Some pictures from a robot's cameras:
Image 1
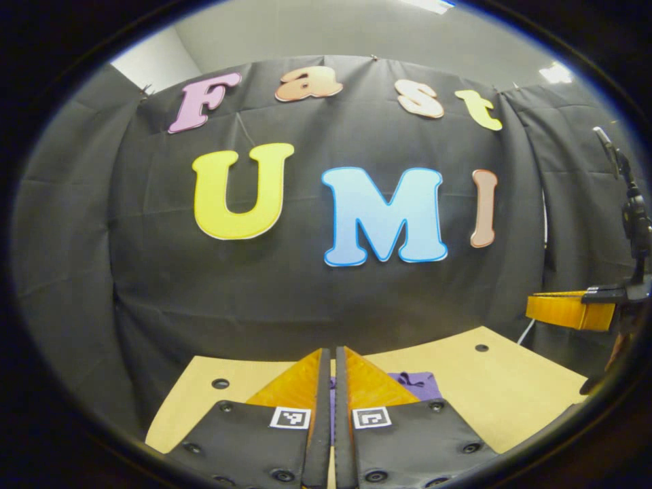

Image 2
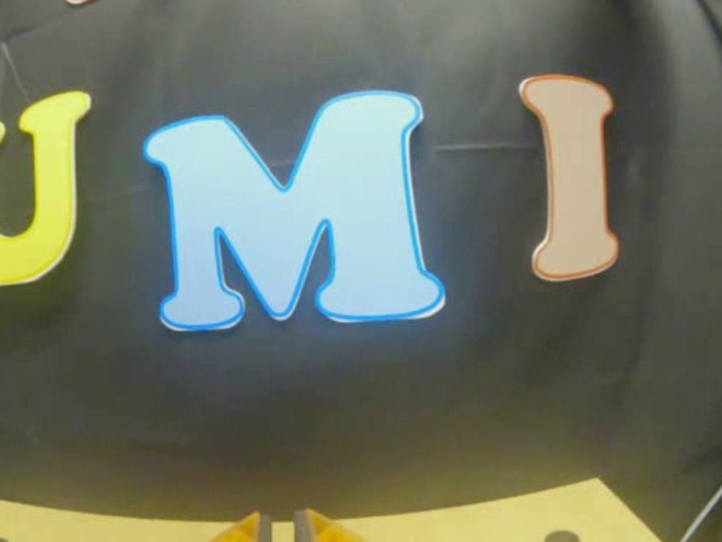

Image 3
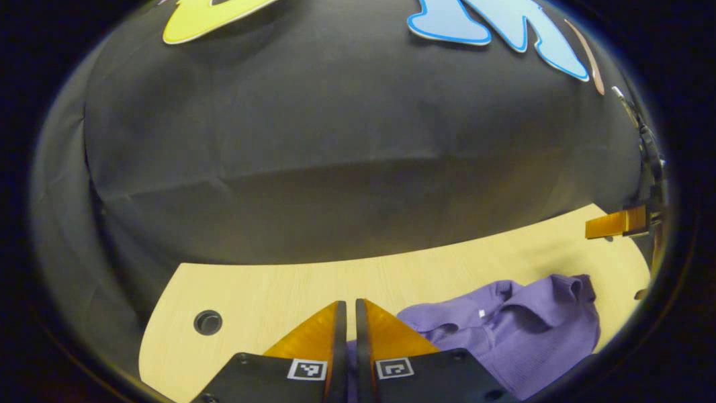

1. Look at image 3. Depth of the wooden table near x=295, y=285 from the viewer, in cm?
30.7
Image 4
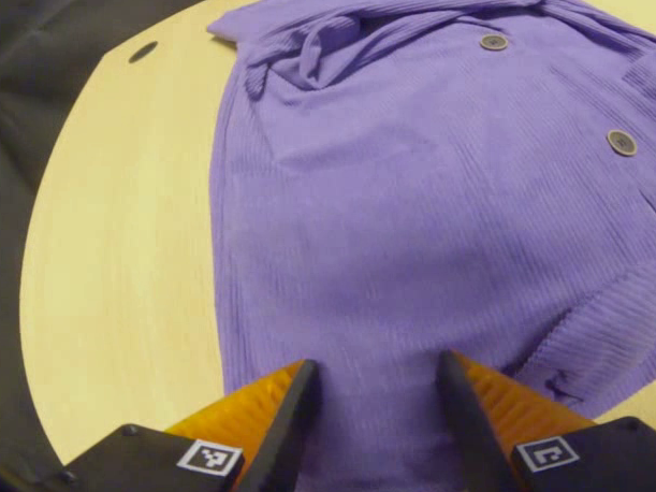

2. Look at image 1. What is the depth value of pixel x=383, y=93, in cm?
63.7
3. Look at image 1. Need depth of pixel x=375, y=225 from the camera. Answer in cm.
62.2
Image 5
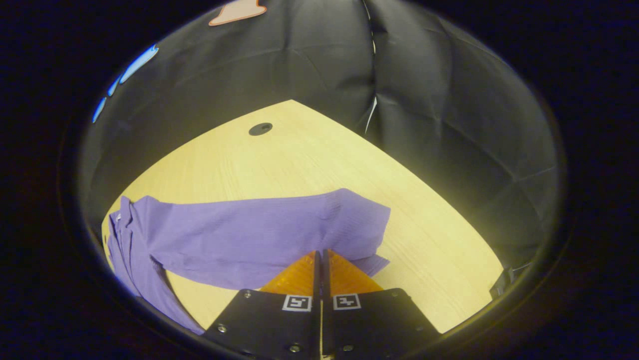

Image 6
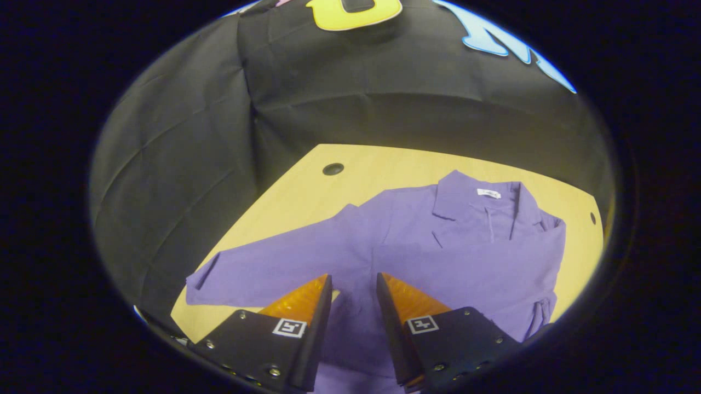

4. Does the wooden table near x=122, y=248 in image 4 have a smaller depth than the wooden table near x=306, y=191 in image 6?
Yep
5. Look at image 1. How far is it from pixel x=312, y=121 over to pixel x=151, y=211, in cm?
72.3
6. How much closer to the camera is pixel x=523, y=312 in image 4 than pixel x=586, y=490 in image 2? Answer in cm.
51.0
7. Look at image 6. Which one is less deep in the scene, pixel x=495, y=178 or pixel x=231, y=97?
pixel x=495, y=178
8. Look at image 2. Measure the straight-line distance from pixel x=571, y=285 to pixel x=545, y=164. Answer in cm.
18.8
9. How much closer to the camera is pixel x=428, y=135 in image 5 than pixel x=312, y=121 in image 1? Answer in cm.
28.8
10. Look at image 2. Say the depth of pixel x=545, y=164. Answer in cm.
58.9
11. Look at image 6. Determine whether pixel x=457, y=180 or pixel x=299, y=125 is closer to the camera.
pixel x=457, y=180
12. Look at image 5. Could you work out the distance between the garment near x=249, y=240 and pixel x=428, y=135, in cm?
49.9
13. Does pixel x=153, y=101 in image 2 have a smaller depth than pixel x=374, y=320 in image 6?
Nope
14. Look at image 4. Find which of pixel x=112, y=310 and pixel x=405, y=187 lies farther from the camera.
pixel x=112, y=310
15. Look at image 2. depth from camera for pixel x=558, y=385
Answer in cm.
62.2
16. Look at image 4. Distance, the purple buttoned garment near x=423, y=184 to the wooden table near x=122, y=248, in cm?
22.7
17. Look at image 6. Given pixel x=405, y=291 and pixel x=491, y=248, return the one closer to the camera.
pixel x=405, y=291
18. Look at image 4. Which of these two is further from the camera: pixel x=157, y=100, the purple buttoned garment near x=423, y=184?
pixel x=157, y=100
